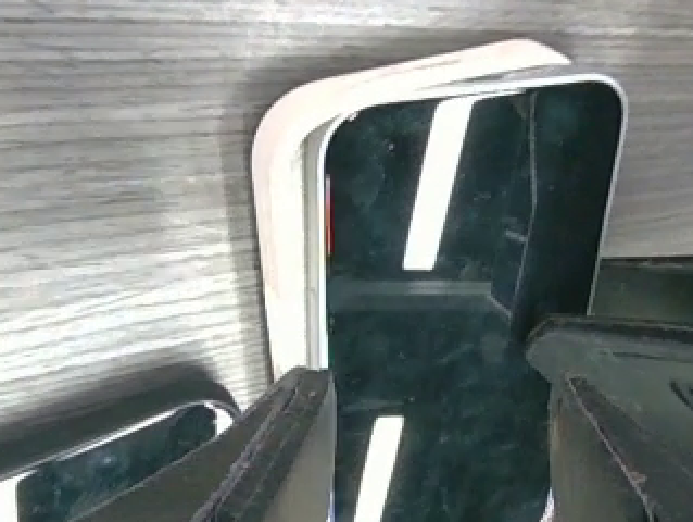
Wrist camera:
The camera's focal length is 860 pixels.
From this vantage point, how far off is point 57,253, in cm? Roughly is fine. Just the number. 16
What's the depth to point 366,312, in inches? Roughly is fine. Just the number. 7
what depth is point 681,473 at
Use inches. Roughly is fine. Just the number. 4
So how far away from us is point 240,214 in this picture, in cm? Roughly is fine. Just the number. 17
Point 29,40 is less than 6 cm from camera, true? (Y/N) N
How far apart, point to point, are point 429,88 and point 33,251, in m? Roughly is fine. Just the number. 0.08
